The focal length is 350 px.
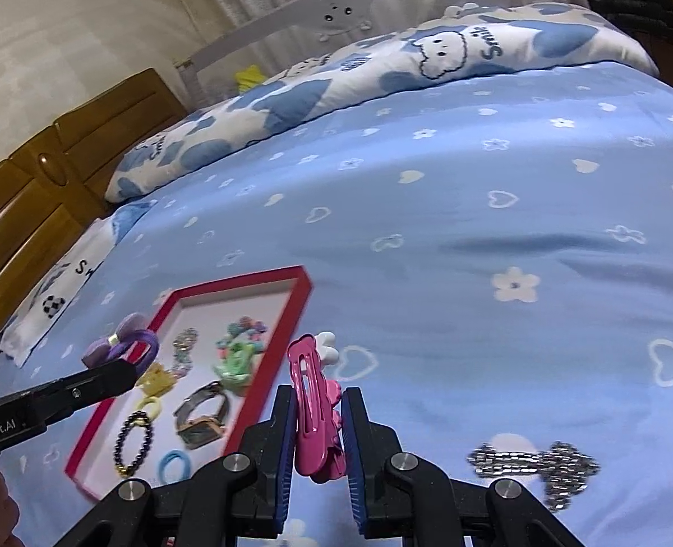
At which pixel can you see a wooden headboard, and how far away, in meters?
(28, 220), 0.939 meters

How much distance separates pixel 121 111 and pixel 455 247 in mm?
1747

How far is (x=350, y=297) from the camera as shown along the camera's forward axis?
329 millimetres

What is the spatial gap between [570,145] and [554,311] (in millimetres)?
311

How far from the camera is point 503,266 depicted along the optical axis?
0.278 m

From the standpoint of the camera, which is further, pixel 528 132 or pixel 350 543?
pixel 528 132

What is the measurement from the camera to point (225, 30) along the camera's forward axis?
193.2 cm

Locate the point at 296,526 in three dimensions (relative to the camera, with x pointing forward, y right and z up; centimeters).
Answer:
(16.8, -2.2, -15.4)

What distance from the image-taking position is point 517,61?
0.700 metres

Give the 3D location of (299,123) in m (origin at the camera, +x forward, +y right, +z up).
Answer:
(0.955, -0.103, 0.449)

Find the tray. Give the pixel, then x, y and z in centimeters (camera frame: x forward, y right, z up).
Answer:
(294, 309), at (32.8, -4.0, -3.5)

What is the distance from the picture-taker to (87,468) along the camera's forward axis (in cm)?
25.7

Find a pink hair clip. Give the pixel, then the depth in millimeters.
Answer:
[311,405], 115 millimeters

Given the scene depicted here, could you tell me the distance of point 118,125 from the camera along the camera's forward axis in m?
1.325

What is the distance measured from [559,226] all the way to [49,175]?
1.627 metres

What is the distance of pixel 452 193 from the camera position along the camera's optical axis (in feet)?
1.298

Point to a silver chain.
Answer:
[533, 464]

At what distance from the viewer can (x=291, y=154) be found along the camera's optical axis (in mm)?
764

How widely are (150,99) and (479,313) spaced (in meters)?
1.934

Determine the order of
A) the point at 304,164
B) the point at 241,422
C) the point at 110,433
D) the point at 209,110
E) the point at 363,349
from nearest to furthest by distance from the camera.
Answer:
1. the point at 241,422
2. the point at 363,349
3. the point at 110,433
4. the point at 304,164
5. the point at 209,110

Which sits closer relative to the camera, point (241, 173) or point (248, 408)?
point (248, 408)
